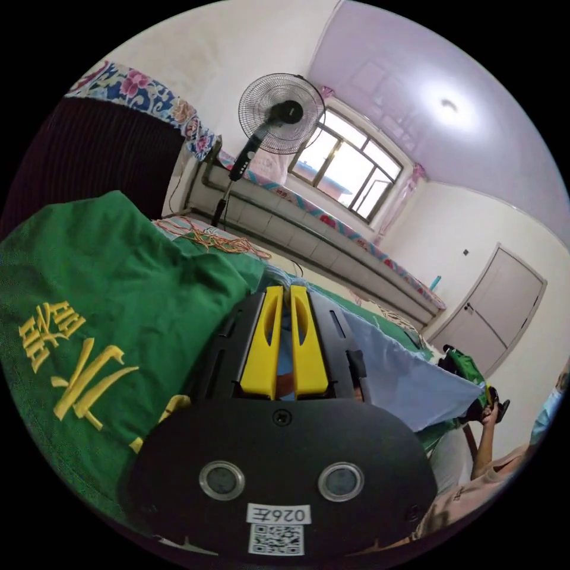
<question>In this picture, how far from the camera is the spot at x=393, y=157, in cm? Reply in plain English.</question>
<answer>From where the picture was taken, the spot at x=393, y=157 is about 294.5 centimetres away.</answer>
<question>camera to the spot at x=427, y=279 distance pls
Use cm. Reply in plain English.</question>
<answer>The distance from the camera to the spot at x=427, y=279 is 268.0 centimetres.</answer>
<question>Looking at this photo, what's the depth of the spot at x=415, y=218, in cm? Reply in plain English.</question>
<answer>From the lens, the spot at x=415, y=218 is about 324.7 centimetres away.</answer>
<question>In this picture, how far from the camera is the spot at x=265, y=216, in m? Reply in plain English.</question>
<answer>The distance from the camera to the spot at x=265, y=216 is 1.431 metres.</answer>
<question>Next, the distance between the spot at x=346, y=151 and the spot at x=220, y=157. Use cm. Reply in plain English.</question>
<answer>Between the spot at x=346, y=151 and the spot at x=220, y=157, the distance is 345.2 centimetres.</answer>
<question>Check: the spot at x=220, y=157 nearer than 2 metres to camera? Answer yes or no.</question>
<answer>Yes</answer>
